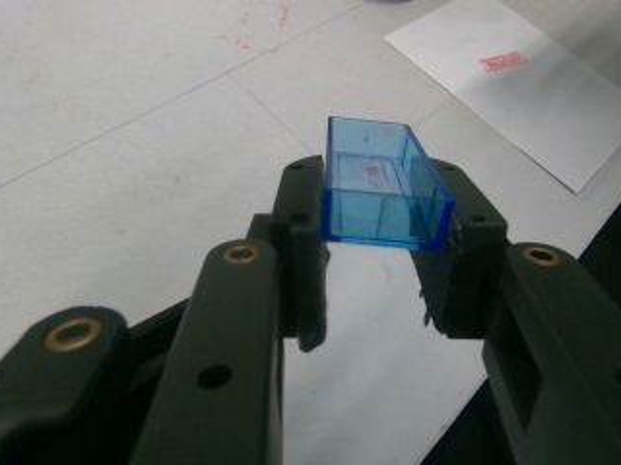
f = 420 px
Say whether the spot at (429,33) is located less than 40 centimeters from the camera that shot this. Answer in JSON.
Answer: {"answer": true}
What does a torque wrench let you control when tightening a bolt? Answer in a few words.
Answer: The amount of turning force applied
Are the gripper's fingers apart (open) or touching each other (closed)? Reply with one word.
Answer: Open
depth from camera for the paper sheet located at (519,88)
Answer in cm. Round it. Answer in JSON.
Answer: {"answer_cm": 25}
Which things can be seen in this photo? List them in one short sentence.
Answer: There is a dark gripper, a clear blue plastic piece, a white paper with a red mark, and a white surface with faint red marks.
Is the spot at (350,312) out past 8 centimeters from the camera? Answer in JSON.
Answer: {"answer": true}
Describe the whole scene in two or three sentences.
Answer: A dark gripper holds a see-through blue rectangular plastic piece between its two fingers. Below is a white surface with thin lines and faint red marks, and a sheet of white paper with a red rectangular mark lies at the upper right.
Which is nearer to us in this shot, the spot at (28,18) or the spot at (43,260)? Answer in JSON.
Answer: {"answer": "spot at (43,260)"}
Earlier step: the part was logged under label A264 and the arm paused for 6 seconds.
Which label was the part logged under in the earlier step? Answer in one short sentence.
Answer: The part was logged under label A264.
